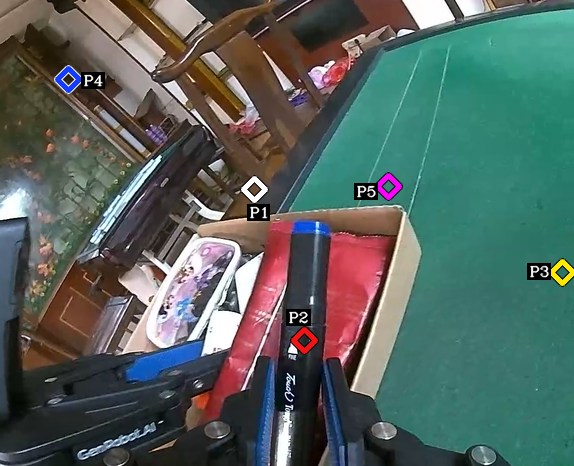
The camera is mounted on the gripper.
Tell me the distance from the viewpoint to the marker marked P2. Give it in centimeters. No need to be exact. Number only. 11
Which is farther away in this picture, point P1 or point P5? point P1
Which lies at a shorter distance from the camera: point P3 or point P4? point P3
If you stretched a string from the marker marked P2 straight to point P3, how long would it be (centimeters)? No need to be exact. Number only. 13
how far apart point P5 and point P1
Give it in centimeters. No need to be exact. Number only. 95
